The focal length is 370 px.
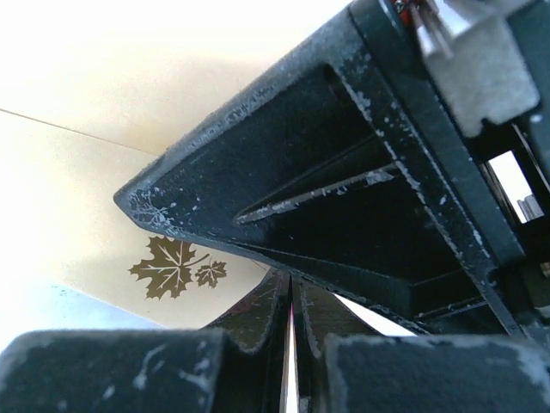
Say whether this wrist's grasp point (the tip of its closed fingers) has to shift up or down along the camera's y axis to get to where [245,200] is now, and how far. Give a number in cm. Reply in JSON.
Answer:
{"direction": "up", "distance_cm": 2.3}

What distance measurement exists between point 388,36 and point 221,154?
4.5 cm

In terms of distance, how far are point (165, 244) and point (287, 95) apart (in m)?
0.09

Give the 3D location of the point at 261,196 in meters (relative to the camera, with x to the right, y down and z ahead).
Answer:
(-0.003, -0.002, 0.086)

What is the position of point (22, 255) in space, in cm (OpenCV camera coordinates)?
(-7.2, 1.4, 11.1)

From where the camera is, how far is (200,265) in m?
0.14

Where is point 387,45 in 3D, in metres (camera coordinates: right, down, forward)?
(0.014, -0.021, 0.047)

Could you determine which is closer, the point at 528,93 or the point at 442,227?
the point at 528,93

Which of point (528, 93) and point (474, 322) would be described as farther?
point (474, 322)

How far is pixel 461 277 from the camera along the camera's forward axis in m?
0.08

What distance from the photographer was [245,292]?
152 millimetres

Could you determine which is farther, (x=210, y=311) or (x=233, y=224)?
(x=210, y=311)

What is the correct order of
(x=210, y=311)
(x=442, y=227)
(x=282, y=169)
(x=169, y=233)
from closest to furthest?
(x=442, y=227)
(x=282, y=169)
(x=169, y=233)
(x=210, y=311)

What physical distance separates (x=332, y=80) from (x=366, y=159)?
0.052 feet

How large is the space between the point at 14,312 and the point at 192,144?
0.266 feet

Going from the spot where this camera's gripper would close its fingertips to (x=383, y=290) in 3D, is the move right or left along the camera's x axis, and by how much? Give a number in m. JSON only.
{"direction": "right", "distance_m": 0.019}

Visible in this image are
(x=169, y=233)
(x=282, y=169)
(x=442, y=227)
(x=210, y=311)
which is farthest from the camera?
(x=210, y=311)

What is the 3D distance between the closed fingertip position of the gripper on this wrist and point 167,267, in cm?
4.7

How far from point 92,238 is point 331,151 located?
86 mm

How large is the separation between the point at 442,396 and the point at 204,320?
0.12 m

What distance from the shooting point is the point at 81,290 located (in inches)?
4.75

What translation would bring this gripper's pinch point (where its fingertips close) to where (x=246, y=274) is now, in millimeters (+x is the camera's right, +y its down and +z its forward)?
(-18, 6, 2)

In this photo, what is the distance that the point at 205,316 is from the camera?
0.467 ft

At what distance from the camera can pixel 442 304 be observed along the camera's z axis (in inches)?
3.10

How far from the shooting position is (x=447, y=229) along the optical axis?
5.9 cm

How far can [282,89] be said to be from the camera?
0.06 m

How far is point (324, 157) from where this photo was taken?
0.07 meters
